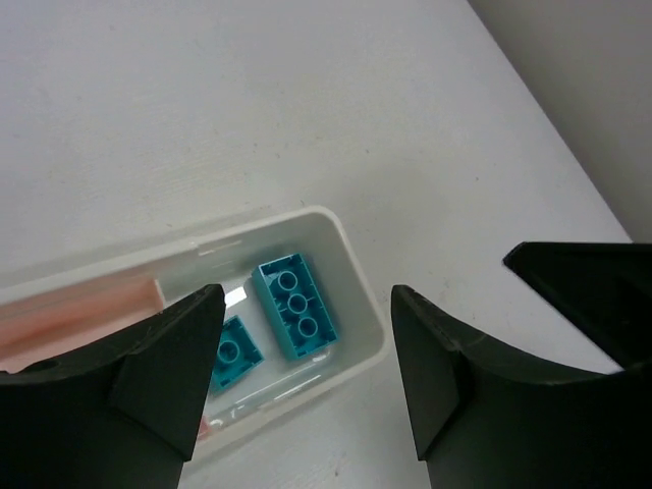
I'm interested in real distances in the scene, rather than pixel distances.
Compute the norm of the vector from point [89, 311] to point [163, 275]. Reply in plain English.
Around 1.7 in.
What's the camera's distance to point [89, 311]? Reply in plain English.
Maybe 8.3 in.
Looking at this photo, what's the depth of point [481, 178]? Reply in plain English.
About 15.8 in from the camera.
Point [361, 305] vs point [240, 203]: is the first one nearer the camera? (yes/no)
Yes
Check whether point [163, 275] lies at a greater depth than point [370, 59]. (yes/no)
No
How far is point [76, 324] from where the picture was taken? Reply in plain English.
It's 8.6 in away.
